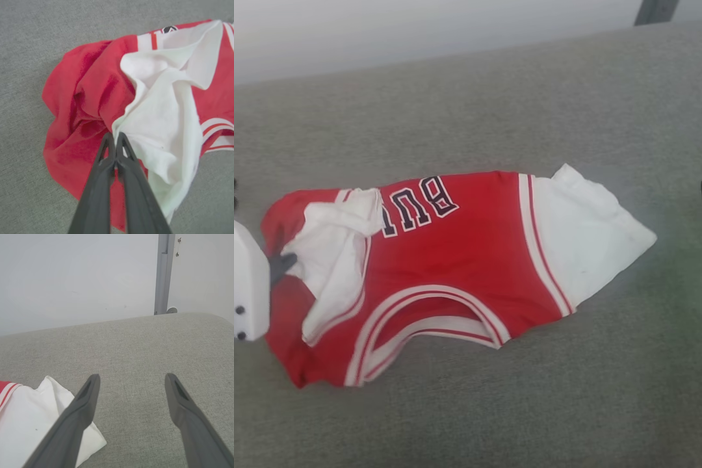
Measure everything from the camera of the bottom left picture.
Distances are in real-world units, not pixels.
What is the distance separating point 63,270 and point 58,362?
0.29 meters

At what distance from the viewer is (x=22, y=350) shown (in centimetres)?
32.3

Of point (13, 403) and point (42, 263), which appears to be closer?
point (13, 403)

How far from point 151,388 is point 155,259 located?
0.40 m

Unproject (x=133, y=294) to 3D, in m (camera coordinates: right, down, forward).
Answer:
(0.052, -0.182, 0.514)

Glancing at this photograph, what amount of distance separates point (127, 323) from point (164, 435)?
0.801 feet

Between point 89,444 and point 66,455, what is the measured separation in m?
0.14

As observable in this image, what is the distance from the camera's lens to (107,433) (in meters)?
0.19

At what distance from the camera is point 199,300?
623 millimetres

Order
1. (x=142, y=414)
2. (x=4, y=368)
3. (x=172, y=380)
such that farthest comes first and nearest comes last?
1. (x=4, y=368)
2. (x=142, y=414)
3. (x=172, y=380)

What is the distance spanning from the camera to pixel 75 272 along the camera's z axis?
1.500 feet

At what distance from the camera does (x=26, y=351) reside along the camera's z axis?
318mm

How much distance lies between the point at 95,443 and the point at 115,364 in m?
0.12

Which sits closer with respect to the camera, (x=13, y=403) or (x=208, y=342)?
(x=13, y=403)

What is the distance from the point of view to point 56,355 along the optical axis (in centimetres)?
30.2

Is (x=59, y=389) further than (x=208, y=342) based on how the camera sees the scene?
No

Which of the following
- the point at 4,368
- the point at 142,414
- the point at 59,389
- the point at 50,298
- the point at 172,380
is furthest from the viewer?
the point at 50,298

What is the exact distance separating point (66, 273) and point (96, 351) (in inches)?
11.30

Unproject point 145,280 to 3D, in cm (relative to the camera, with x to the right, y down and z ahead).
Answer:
(8.9, -21.6, 49.1)

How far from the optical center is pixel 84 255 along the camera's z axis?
0.43m

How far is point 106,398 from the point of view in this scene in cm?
22.6

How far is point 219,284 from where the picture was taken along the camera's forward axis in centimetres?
58.9

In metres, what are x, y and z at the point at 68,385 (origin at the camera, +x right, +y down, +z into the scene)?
(-0.071, 0.051, 0.248)
